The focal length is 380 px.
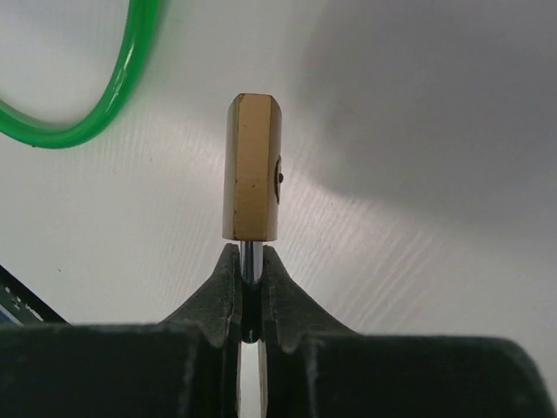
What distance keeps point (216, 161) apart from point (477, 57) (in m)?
0.118

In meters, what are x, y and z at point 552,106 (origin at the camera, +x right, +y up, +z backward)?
(0.085, 0.032, -0.120)

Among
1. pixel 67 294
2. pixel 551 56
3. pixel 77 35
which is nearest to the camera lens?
pixel 551 56

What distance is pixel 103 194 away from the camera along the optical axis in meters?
0.243

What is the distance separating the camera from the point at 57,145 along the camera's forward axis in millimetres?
231

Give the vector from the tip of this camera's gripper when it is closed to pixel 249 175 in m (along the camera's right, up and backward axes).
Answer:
(0.002, 0.026, 0.049)

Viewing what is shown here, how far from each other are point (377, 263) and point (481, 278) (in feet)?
0.134

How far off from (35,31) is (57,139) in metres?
0.063

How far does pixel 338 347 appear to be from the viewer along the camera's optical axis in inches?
1.33

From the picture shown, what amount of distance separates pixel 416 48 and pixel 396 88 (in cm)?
1.4

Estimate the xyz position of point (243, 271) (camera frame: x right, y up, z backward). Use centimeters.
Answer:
(-1.1, -1.8, -11.0)

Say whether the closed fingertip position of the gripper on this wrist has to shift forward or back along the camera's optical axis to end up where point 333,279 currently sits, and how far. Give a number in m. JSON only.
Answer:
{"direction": "forward", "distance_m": 0.037}

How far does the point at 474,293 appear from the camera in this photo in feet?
0.514

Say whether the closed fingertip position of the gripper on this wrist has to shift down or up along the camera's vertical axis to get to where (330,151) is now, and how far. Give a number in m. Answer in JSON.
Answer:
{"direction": "up", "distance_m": 0.041}

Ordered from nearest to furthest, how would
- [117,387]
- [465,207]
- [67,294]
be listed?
[117,387] < [465,207] < [67,294]

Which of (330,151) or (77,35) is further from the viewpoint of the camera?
(77,35)

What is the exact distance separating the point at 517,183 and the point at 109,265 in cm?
25.8

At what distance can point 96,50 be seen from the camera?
19.4 centimetres

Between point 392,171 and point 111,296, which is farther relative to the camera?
point 111,296

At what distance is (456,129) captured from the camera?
5.30 inches

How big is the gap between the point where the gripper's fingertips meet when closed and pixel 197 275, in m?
0.096

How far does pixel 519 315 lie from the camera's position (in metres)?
0.152

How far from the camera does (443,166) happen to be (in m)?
0.142

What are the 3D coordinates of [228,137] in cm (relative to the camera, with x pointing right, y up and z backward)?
(-1.4, 2.0, -10.5)

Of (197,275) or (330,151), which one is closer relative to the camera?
(330,151)

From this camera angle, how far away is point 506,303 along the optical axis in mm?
153

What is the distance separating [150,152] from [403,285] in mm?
148
